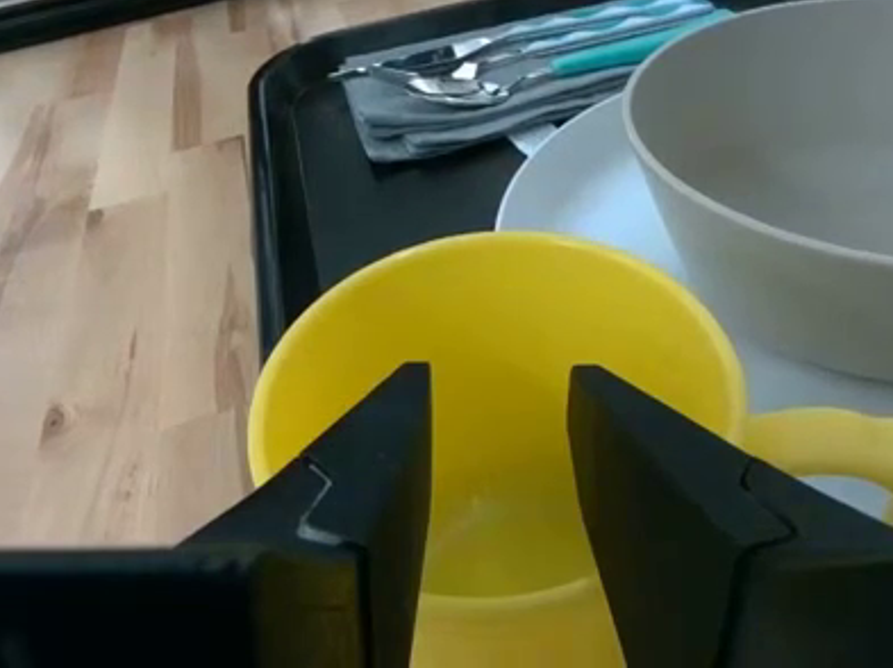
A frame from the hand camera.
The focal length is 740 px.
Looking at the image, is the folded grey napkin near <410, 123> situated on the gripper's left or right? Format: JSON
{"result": "left"}
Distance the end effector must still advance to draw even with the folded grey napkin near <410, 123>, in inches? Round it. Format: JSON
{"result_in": 12}
